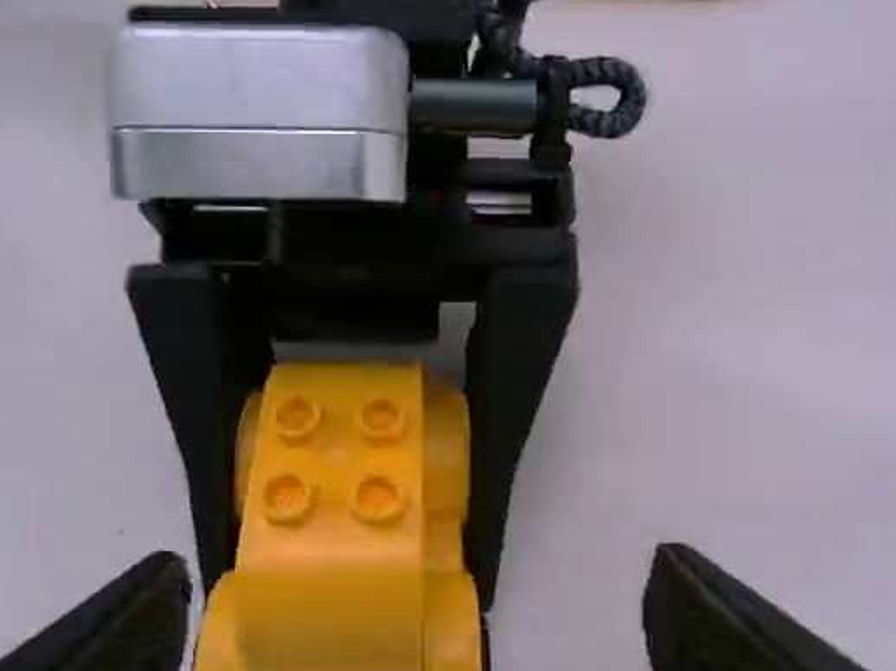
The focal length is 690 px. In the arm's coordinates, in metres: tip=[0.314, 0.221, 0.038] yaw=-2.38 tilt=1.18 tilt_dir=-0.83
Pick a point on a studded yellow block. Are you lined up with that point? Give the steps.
Studded yellow block: pixel (340, 640)
Where the gripper would land if lowered vertically: (418, 647)
Gap right in the image: about -0.013 m
Gap up in the image: about 0.000 m
Image right, in the arm's axes = (cos(yaw), sin(yaw)) = (cos(-2.38), sin(-2.38)) = (-0.724, -0.690)
Image up, in the arm's axes = (-sin(yaw), cos(yaw)) = (0.690, -0.724)
Move = gap right * image right + gap up * image up = -0.013 * (-0.724, -0.690) + 0.000 * (0.690, -0.724) = (0.009, 0.009) m
Target = tip + move = (0.314, 0.221) + (0.009, 0.009) = (0.323, 0.230) m
Distance to move = sqrt(0.009^2 + 0.009^2) = 0.013 m
Lined up (within 0.02 m)? 0.013 < 0.02, so yes
